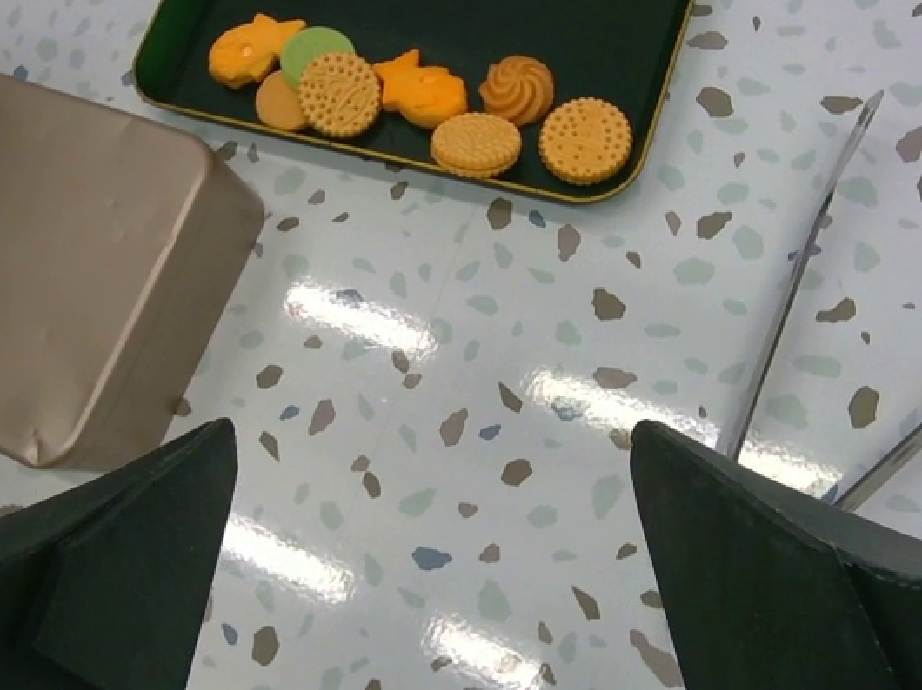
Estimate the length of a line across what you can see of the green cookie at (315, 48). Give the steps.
Actual size ≈ 4.1 cm
Edges: (282, 68), (341, 34)
Size in the image = √((341 − 282)² + (68 − 34)²) = 68 px
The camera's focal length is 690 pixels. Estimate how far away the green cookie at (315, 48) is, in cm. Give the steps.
Distance = focal length × actual size / size in the image = 690 × 4.1 / 68 = 41.6 cm
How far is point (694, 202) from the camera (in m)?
0.357
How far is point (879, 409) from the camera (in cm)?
31.8
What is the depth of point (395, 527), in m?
0.349
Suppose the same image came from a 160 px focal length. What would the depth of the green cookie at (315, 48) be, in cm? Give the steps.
Distance = focal length × actual size / size in the image = 160 × 4.1 / 68 = 9.6 cm
